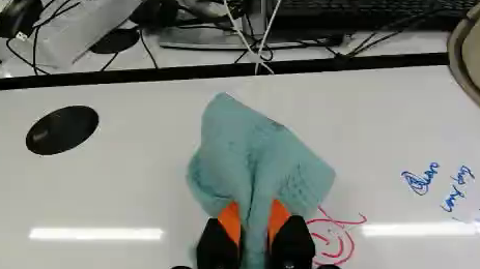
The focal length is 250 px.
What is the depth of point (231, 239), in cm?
13.0
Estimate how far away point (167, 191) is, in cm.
25.6
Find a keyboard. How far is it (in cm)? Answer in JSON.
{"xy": [319, 13], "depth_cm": 40.1}
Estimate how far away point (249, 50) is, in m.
0.379
